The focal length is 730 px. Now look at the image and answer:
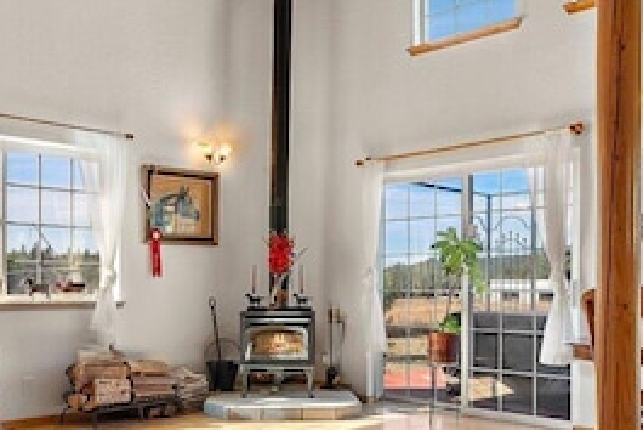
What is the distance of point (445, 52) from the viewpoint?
5.99m

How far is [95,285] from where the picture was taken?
5.57 meters

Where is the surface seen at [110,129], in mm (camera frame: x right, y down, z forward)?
(-1659, -648, 5642)

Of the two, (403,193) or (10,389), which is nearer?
(10,389)

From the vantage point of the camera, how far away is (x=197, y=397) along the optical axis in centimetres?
565

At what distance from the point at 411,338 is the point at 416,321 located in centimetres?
16

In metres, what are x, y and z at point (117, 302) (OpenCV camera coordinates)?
(-1.61, 0.69, 5.54)

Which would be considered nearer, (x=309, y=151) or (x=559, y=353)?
(x=559, y=353)

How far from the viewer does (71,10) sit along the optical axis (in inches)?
217

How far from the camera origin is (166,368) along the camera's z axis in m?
5.43

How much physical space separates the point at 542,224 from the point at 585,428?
142 centimetres

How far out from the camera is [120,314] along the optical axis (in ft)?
18.3

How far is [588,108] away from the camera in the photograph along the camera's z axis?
5.14m

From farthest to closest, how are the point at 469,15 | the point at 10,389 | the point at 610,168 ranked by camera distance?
the point at 469,15 → the point at 10,389 → the point at 610,168

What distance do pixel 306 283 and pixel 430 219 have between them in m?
1.30

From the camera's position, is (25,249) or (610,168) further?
(25,249)

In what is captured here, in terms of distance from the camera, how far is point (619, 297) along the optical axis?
2.24 meters

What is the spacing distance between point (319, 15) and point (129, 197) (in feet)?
8.33

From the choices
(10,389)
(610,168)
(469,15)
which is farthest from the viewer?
(469,15)

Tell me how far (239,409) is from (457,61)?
3164 mm

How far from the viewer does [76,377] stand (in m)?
5.03

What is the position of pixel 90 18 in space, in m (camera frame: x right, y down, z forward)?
(-1.78, -1.49, 5.63)

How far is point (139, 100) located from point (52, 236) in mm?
1312
